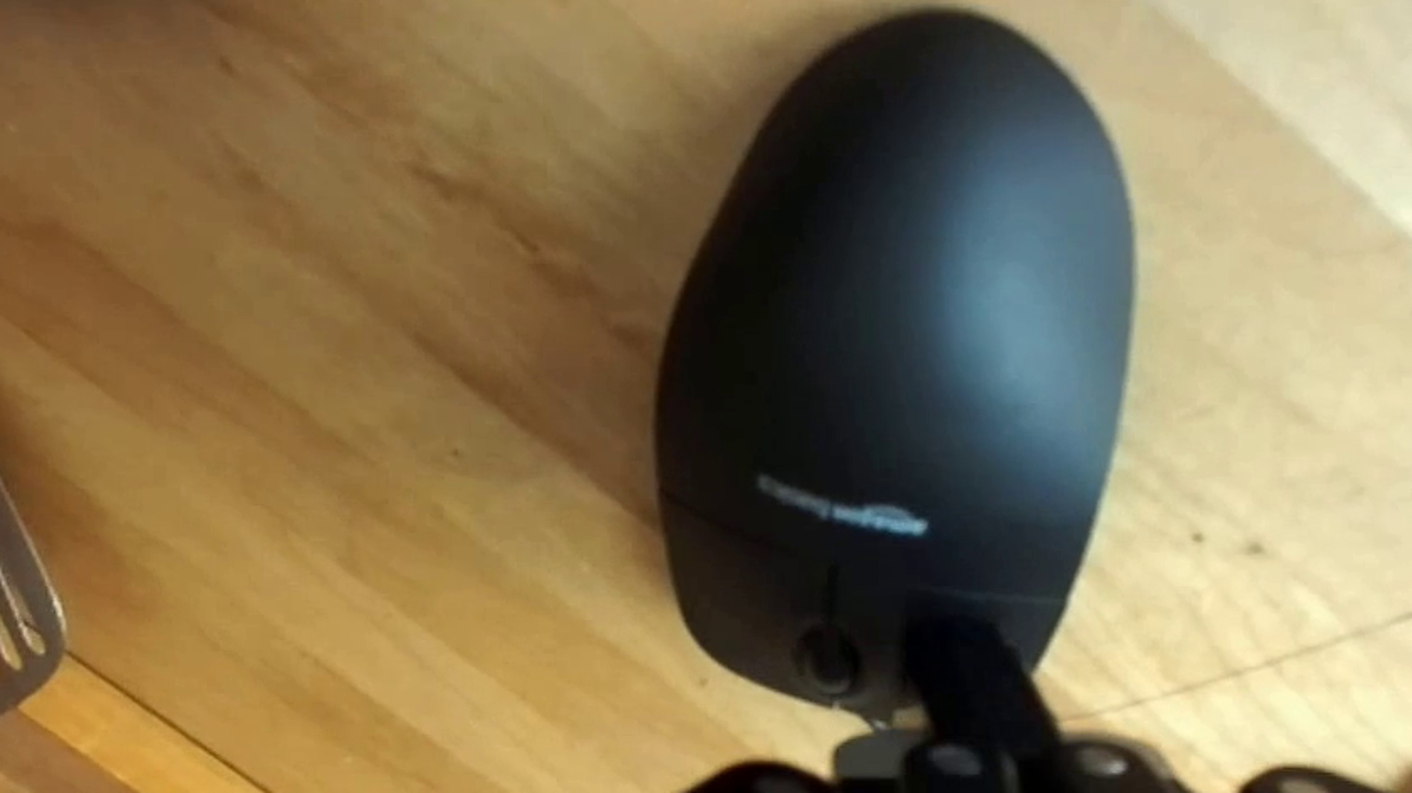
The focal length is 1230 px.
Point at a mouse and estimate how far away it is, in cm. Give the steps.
Position in the image: (903, 304)
Edge pixels: (673, 314), (1122, 402)
Apparent size = sqrt((1122 - 673)**2 + (402 - 314)**2) = 458 px
Real size ~ 5.7 cm
Depth = focal length * real size / apparent size = 1230 * 5.7 / 458 = 15.3 cm
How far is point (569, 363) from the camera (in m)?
0.20
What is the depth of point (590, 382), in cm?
19.9
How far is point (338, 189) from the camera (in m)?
0.19
